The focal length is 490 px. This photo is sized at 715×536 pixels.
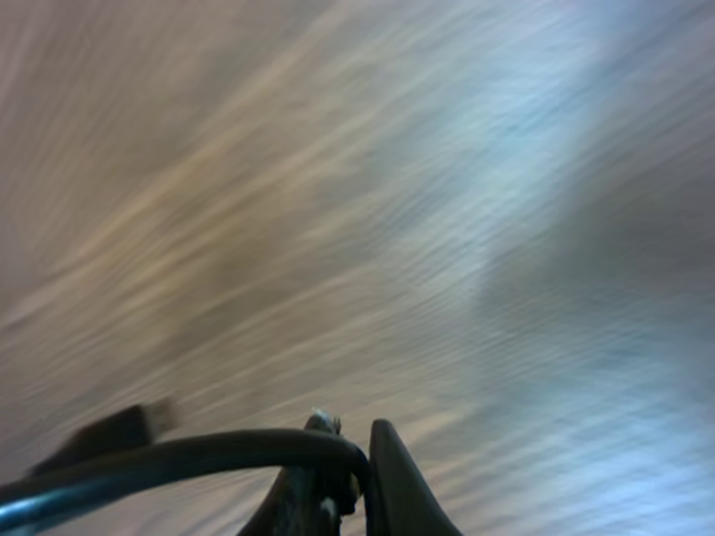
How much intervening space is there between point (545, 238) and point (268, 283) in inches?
4.87

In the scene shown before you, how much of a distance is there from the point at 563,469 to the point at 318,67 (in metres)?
0.19

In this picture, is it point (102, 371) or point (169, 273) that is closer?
point (169, 273)

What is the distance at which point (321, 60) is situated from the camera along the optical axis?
0.19 m

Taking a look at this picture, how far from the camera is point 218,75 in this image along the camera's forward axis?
21.3cm

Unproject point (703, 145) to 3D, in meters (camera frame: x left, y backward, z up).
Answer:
(-0.108, -0.148, 0.038)

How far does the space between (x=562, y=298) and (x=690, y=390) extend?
0.173ft

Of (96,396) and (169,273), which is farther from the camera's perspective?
(96,396)

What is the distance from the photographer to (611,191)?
161 mm

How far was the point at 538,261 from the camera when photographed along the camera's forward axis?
176 mm

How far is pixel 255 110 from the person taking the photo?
0.21 meters

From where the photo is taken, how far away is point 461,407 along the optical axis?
0.20 metres

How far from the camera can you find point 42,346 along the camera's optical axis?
0.31 metres

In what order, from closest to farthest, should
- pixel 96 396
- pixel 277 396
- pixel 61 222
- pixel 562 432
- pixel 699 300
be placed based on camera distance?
pixel 699 300 → pixel 562 432 → pixel 277 396 → pixel 61 222 → pixel 96 396

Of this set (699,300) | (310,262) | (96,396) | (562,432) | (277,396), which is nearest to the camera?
(699,300)

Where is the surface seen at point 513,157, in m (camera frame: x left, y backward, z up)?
(-0.056, -0.171, 0.040)

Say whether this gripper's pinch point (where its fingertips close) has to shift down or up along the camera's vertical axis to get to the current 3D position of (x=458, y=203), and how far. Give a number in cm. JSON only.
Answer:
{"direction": "up", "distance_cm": 5.9}

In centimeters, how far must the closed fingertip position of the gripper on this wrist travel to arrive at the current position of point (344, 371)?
12.8

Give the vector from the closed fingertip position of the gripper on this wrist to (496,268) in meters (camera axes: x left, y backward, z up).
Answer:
(-0.052, -0.088, 0.034)

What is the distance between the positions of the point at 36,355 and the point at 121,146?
0.17 metres

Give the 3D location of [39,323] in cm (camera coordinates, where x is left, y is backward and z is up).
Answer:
(20.3, -31.0, -3.6)

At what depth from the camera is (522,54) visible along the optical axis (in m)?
0.16

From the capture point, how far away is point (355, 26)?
0.601ft

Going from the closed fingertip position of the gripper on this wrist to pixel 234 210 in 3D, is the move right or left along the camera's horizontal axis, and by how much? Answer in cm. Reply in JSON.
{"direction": "left", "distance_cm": 5.8}

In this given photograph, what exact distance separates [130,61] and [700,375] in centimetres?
27.3

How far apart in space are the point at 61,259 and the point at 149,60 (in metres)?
0.13

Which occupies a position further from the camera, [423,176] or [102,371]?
[102,371]
